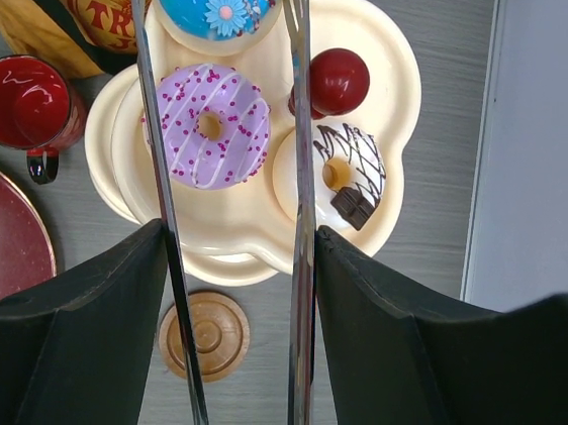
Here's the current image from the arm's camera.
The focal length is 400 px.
Moving the white donut @ (x=349, y=163) over to the purple donut @ (x=214, y=114) requires a horizontal shift in the frame to the left.
The blue donut @ (x=227, y=15) is the target; the vertical direction the purple donut @ (x=214, y=114) needs to travel in the image is up.
In this photo, the way the white donut @ (x=349, y=163) must go, left or right, to reach the blue donut @ (x=227, y=15) is left.
Sliding the white donut @ (x=349, y=163) over to the blue donut @ (x=227, y=15) would move it in the image in this vertical direction: up.
